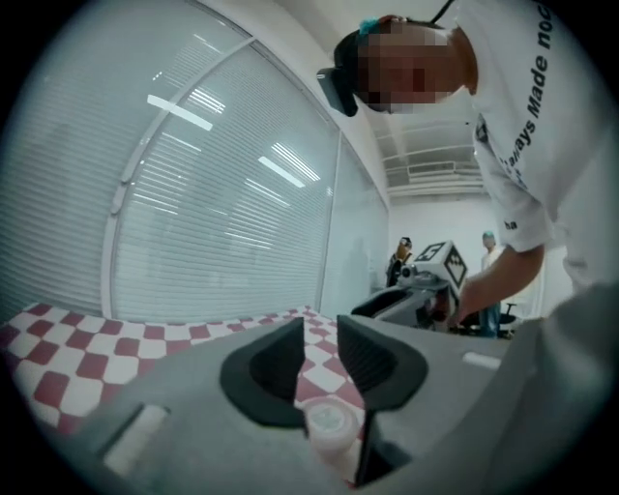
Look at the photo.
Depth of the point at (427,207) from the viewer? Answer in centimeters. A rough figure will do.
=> 278 centimeters
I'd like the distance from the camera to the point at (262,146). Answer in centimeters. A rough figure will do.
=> 66 centimeters
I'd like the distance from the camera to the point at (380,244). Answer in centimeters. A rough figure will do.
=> 246 centimeters
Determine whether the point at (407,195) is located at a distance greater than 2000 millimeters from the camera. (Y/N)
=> Y
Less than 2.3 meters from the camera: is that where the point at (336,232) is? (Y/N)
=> Y
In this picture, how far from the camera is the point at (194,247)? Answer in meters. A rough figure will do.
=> 0.45 meters
